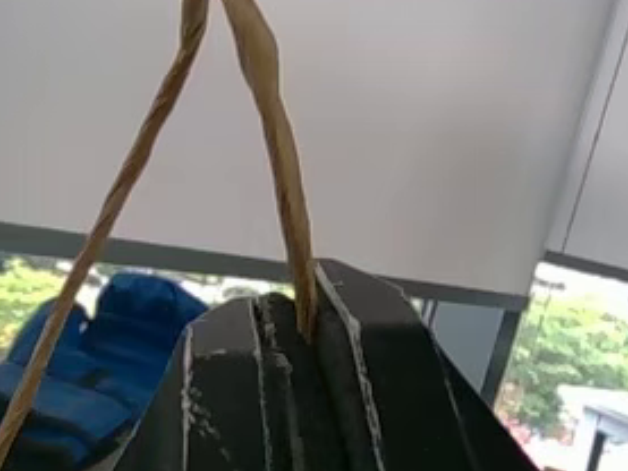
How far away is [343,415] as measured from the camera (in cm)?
6.9

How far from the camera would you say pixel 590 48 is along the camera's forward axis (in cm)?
155.0

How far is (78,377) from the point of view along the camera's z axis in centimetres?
61.9

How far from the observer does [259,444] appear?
6.4 centimetres

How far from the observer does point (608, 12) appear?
1.56 m

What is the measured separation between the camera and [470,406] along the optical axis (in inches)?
2.73

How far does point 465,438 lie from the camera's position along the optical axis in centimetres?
6.6
